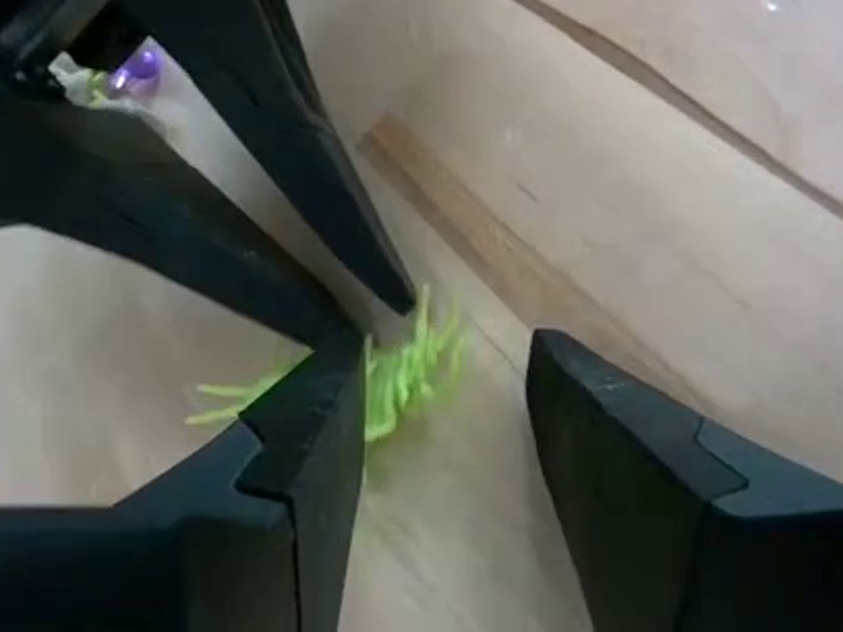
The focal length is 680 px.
how far ahead along the gripper direction is the lime-green spider
No need to be exact. Reply in plain English.
Answer:
Approximately 1 cm.
